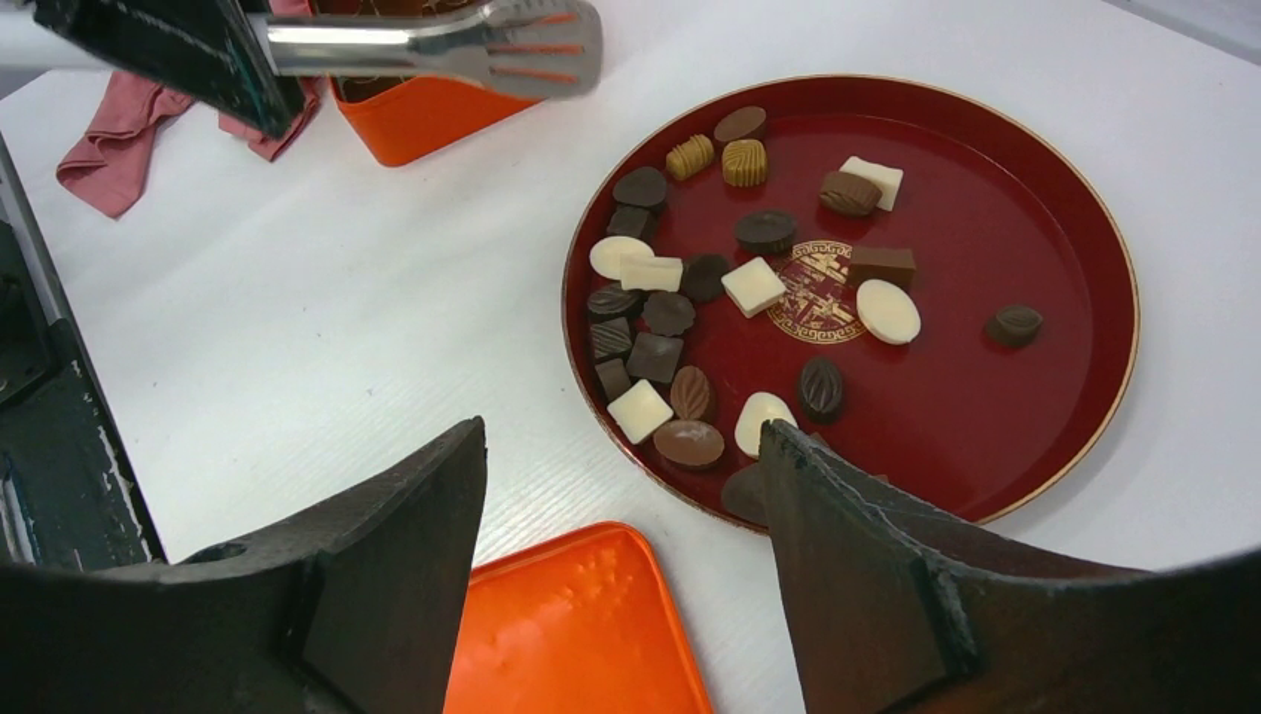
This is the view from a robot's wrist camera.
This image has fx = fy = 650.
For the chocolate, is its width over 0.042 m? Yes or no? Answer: No
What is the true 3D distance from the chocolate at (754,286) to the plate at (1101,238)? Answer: 0.184 m
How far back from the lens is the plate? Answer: 0.341 m
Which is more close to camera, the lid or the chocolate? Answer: The lid
